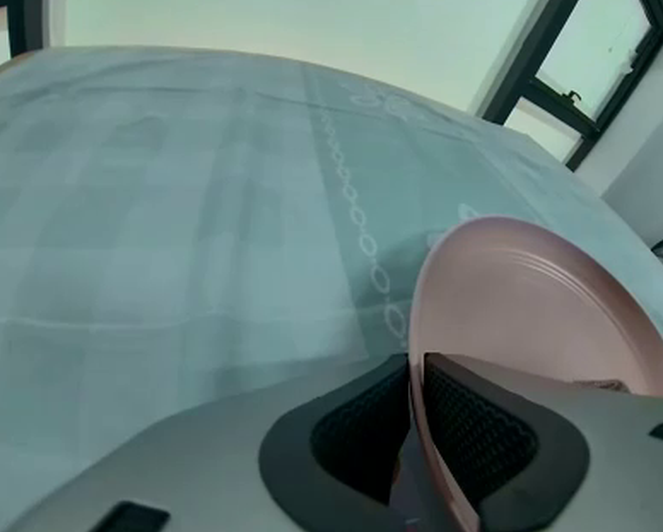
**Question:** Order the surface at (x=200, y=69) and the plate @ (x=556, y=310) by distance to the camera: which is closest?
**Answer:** the plate @ (x=556, y=310)

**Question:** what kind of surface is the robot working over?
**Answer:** a table with a pale blue-green checked tablecloth

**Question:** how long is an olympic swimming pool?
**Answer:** An Olympic swimming pool is 50 metres long.

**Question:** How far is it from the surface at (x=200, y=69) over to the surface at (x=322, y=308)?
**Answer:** about 39.6cm

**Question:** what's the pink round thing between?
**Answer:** the two black gripper fingers

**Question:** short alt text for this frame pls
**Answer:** Gripper holding a pink plate over a covered table

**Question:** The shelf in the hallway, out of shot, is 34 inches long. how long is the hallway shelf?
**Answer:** The hallway shelf is 34 inches long.

